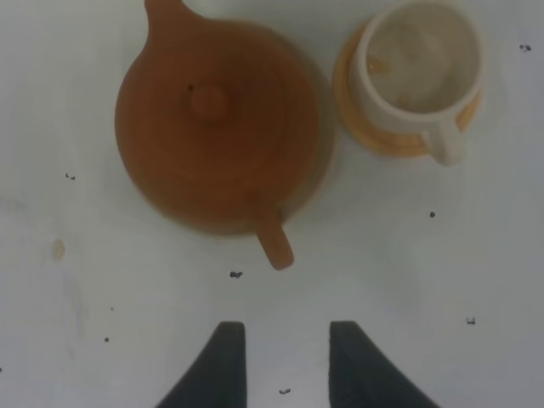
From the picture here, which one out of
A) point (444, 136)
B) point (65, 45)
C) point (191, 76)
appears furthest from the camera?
point (65, 45)

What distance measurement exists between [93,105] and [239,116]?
0.363 ft

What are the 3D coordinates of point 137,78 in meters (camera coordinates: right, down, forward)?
(-0.052, -0.049, 0.205)

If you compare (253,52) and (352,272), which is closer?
(253,52)

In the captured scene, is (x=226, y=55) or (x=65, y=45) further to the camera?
(x=65, y=45)

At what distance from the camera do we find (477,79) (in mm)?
224

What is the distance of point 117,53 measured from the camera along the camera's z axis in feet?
0.879

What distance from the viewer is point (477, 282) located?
256 millimetres

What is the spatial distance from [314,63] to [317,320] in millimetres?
129

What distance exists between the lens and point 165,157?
202mm

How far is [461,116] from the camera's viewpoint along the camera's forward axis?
0.829ft

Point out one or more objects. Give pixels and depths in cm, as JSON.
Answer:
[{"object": "brown teapot", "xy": [217, 127], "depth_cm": 19.6}]

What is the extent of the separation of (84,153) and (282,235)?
0.125 m

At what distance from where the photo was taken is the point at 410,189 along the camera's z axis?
0.851 feet

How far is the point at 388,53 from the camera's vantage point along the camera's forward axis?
0.824 ft

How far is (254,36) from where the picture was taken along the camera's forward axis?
8.08 inches

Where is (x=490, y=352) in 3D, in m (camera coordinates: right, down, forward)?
(0.107, 0.073, 0.255)

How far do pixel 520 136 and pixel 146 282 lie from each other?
20.1 centimetres
